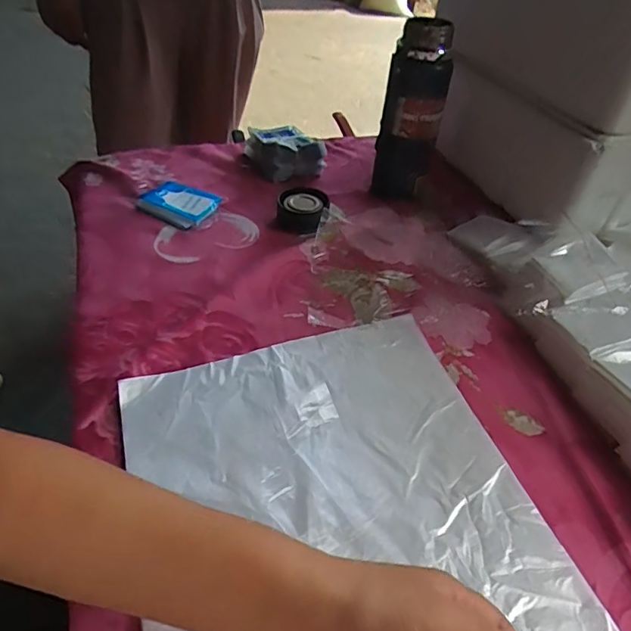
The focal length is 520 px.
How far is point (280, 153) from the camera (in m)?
0.76
